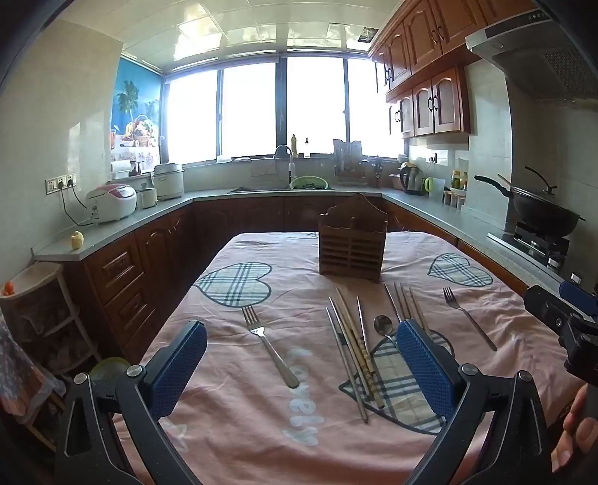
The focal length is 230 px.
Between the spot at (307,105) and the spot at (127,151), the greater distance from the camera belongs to the spot at (307,105).
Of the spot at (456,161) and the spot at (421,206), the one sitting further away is the spot at (456,161).
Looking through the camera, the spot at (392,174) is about 7 ft away.
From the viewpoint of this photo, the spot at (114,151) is 4 ft away.
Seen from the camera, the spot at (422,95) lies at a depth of 4 ft.
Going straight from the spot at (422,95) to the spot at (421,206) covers 3 ft.
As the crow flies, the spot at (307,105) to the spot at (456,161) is 5 ft.
